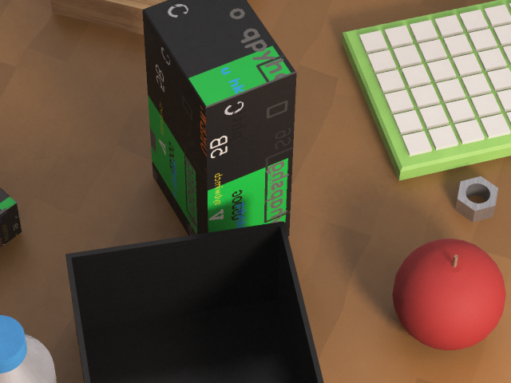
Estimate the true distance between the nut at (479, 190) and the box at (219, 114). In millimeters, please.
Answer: 238 millimeters
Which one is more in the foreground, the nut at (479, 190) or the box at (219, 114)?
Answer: the box
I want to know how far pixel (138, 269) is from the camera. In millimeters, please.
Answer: 1054 millimeters
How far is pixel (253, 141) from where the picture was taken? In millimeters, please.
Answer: 1041 millimeters
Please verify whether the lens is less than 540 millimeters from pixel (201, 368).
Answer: no
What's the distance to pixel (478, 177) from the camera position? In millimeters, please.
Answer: 1159 millimeters
